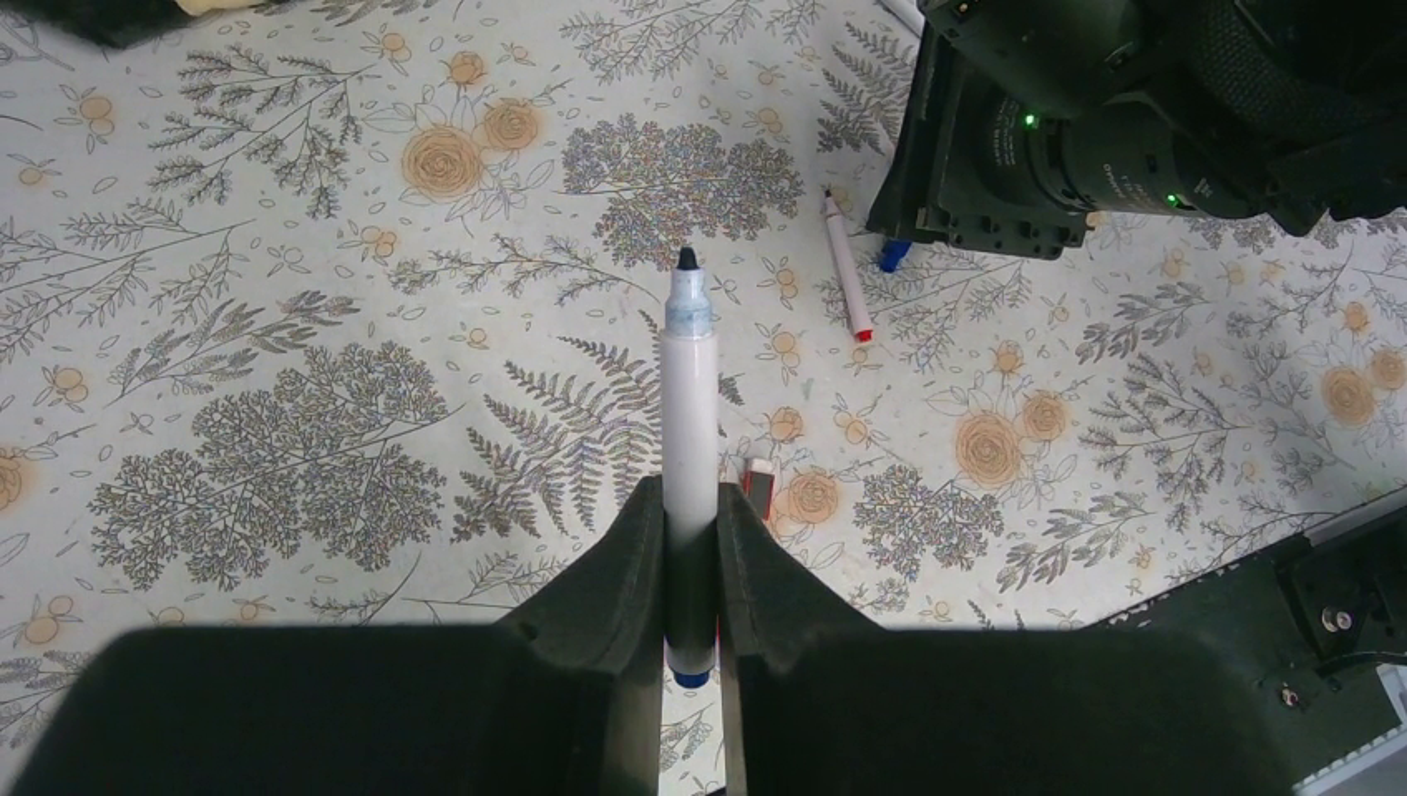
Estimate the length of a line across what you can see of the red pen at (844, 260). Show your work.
Real span ≈ 8.9 cm
Endpoints: (828, 191), (865, 344)
Span in the image = √((865 − 828)² + (344 − 191)²) = 157 px
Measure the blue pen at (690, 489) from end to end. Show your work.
Real span ≈ 7.4 cm
Endpoints: (690, 247), (690, 687)
Span in the image = 687 − 247 = 440 px
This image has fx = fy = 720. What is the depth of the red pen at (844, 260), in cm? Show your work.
Distance from the camera = focal length × real span / span in the image = 720 × 8.9 / 157 = 40.8 cm
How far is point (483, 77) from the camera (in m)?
0.373
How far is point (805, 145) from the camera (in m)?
0.403
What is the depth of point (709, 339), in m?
0.108
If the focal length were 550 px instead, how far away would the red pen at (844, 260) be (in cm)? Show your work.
Distance from the camera = focal length × real span / span in the image = 550 × 8.9 / 157 = 31.2 cm
